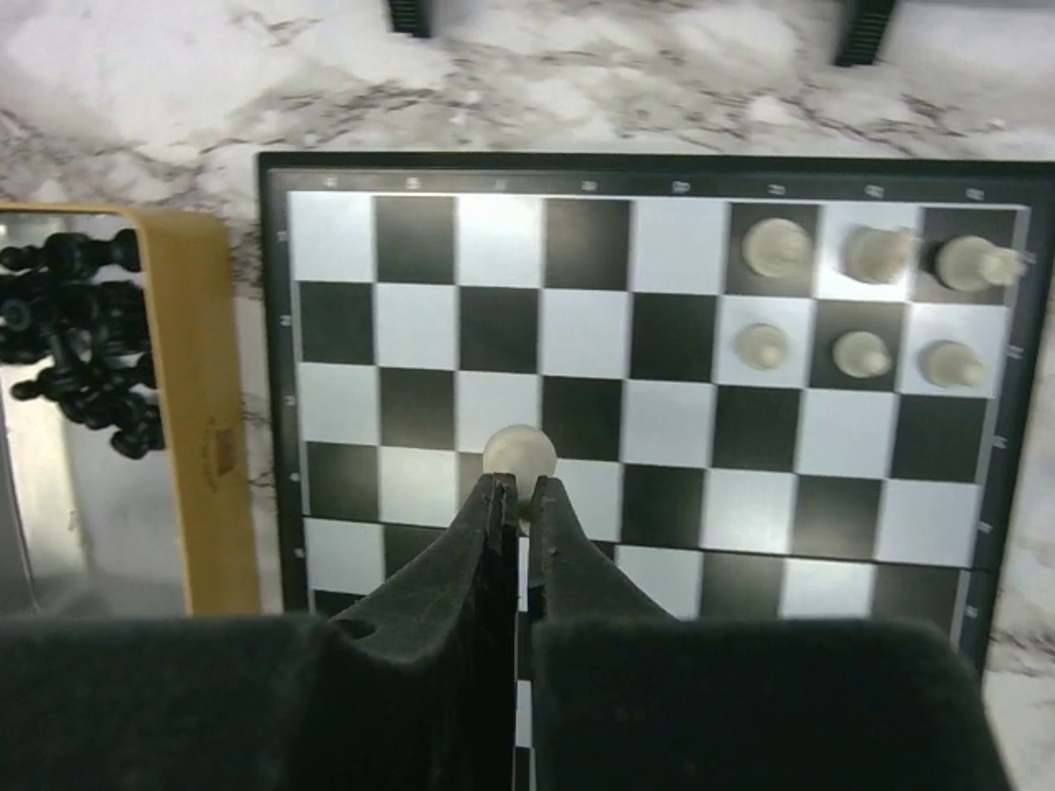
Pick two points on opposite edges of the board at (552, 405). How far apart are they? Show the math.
Actual size ≈ 27.7 cm
Edges: (273, 399), (1025, 416)
Size in the image = √((1025 - 273)² + (416 - 399)²) = 752 px
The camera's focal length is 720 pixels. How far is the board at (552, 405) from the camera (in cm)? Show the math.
Depth = focal length · actual size / size in the image = 720 · 27.7 / 752 = 26.5 cm
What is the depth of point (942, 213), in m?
0.235
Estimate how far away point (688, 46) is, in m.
0.251
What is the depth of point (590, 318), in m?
0.259
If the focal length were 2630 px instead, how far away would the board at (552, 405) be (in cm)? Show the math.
Depth = focal length · actual size / size in the image = 2630 · 27.7 / 752 = 96.9 cm
